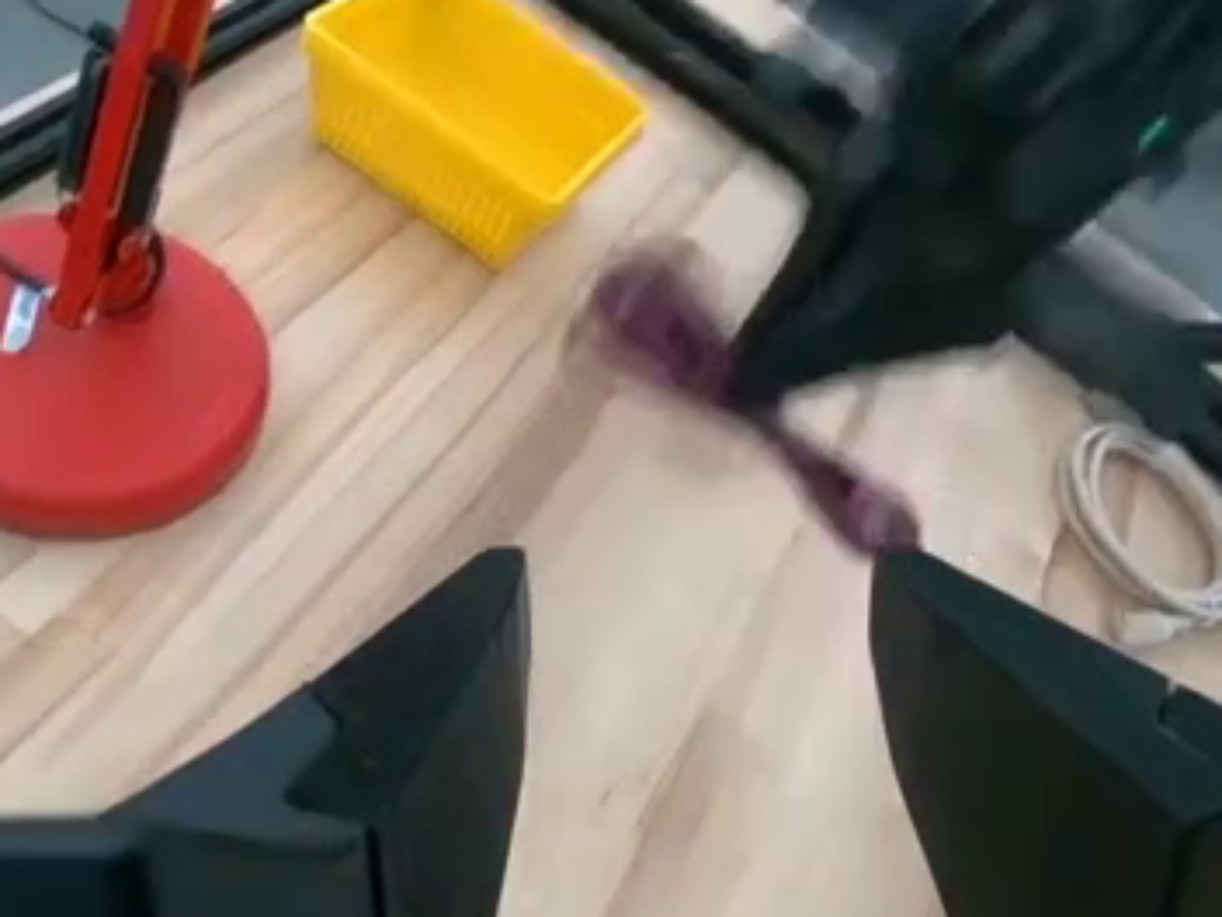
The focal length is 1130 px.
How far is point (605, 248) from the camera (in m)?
0.637
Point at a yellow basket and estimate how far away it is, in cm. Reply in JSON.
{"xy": [407, 109], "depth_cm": 53.6}
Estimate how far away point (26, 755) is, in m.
0.380
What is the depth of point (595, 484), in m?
0.540
